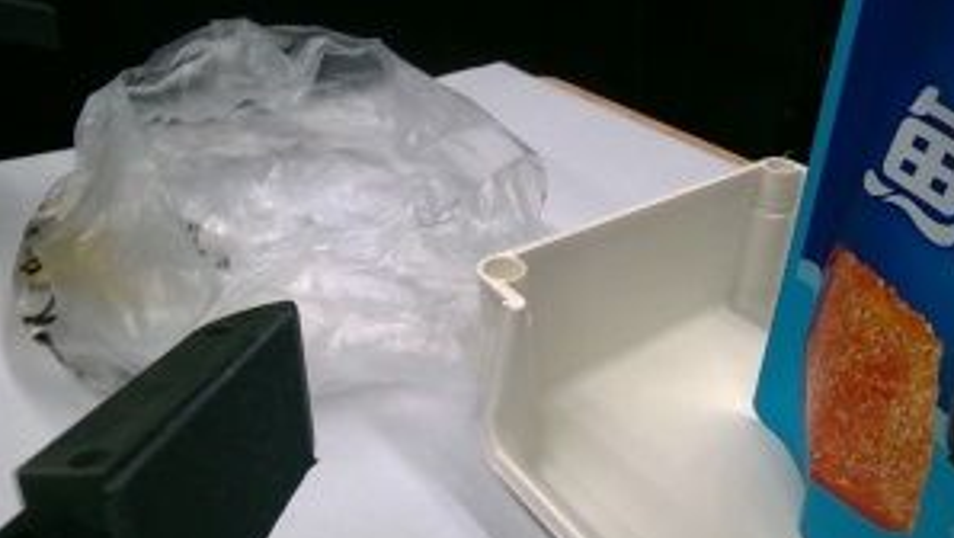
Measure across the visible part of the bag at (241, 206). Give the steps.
Physical size ≈ 26.5 cm
Endpoints: (35, 209), (541, 202)
Size in pixels = √((541 − 35)² + (209 − 202)²) = 506 px
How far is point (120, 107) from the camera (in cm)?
36.0
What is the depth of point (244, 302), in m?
0.28
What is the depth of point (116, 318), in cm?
28.7
